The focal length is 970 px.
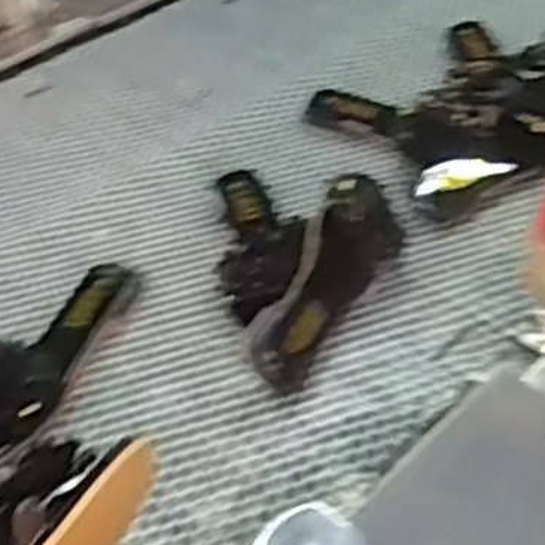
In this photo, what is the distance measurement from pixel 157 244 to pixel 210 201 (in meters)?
0.079

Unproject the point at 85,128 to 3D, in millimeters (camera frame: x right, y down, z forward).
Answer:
(-223, -173, 1166)

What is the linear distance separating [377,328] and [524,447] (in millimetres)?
210

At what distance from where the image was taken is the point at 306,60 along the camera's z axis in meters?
1.213

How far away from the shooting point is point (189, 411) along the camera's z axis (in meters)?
0.841

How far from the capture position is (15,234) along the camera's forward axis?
3.399ft

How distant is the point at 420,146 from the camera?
1024mm

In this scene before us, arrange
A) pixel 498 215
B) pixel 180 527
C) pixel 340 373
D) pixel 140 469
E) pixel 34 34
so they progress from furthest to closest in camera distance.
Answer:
pixel 34 34, pixel 498 215, pixel 340 373, pixel 180 527, pixel 140 469

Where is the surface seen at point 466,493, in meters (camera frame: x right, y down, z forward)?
(0.134, 0.152, 0.668)

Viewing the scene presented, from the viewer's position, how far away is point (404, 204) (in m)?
1.000

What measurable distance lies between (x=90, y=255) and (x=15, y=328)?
109 mm

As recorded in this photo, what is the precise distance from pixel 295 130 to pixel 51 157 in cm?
28.2

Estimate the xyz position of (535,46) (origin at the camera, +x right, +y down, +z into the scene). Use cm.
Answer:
(31.7, -27.2, 113.0)

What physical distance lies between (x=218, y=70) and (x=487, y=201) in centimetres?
41.9

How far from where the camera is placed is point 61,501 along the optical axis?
595 millimetres

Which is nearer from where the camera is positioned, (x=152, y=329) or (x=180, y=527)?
(x=180, y=527)

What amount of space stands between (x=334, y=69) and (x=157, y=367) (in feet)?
1.606

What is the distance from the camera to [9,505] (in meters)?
0.611

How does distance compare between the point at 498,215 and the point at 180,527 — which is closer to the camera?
the point at 180,527

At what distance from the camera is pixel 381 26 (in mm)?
1264

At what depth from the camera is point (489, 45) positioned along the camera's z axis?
3.851ft

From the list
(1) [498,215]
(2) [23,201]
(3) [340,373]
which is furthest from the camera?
(2) [23,201]

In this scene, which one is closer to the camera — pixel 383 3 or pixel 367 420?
pixel 367 420
